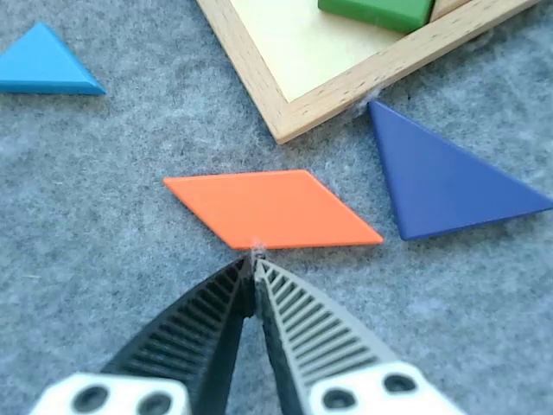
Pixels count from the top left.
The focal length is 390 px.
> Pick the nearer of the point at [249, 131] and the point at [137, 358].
point at [137, 358]
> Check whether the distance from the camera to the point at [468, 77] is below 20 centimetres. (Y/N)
Y
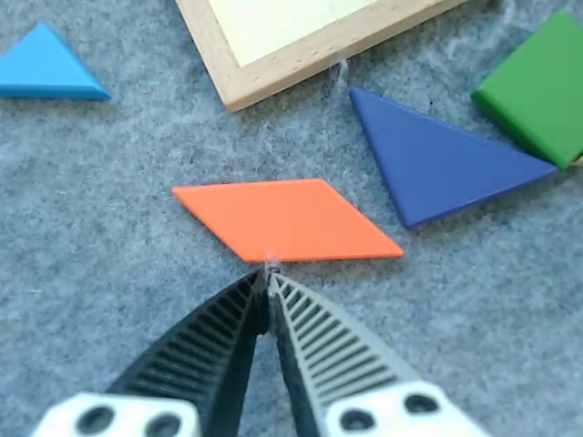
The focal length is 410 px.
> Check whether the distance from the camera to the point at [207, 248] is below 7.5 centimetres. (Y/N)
N
